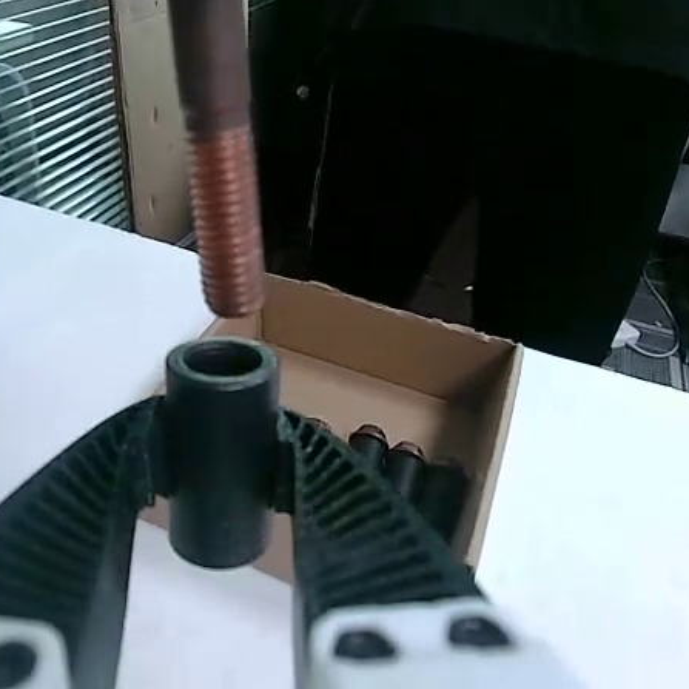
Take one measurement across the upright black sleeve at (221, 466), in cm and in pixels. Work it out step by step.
True size ≈ 4.5 cm
Edge pixels: (205, 340), (234, 568)
Size in the image = √((234 - 205)² + (568 - 340)²) = 230 px
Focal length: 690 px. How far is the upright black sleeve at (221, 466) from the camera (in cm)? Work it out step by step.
Depth = focal length × true size / size in the image = 690 × 4.5 / 230 = 13.5 cm
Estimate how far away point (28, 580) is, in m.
0.088
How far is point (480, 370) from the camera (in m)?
0.386
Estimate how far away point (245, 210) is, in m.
0.100
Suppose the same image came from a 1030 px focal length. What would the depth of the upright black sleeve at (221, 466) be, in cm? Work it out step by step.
Depth = focal length × true size / size in the image = 1030 × 4.5 / 230 = 20.2 cm
